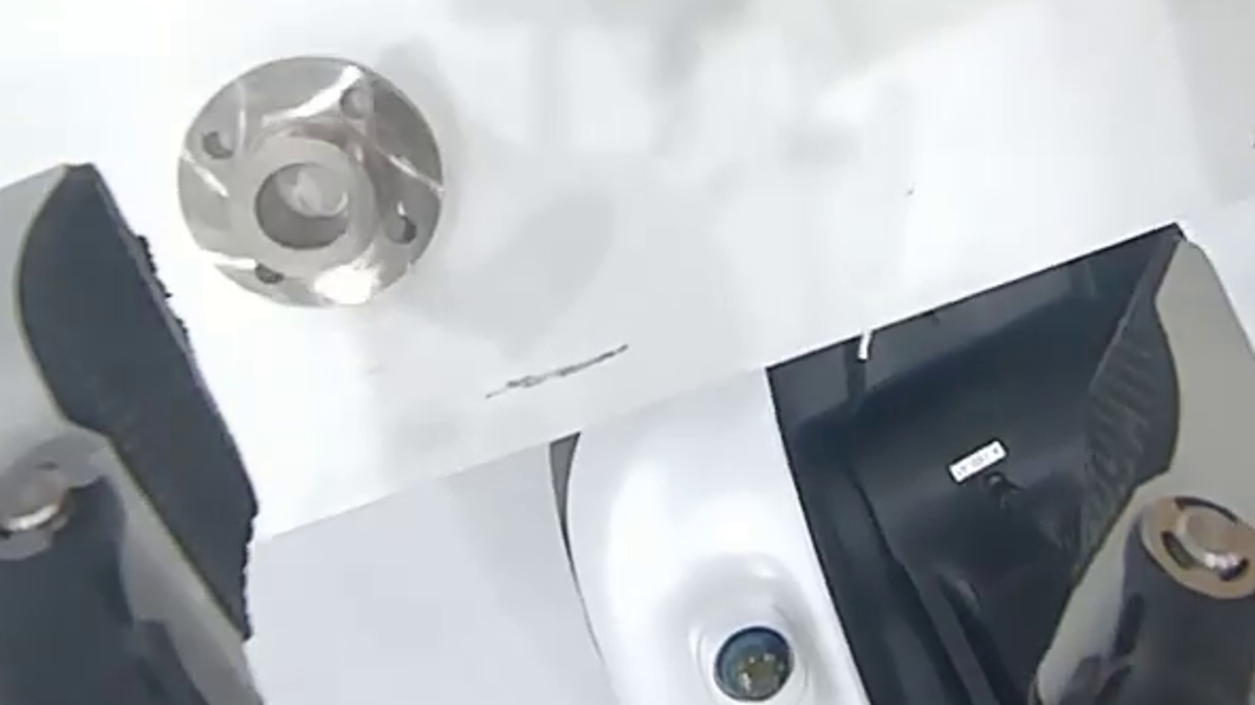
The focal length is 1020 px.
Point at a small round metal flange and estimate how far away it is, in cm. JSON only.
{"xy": [313, 183], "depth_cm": 21.8}
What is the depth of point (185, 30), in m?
0.21
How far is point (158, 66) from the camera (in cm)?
21.6
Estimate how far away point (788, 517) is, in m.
0.60
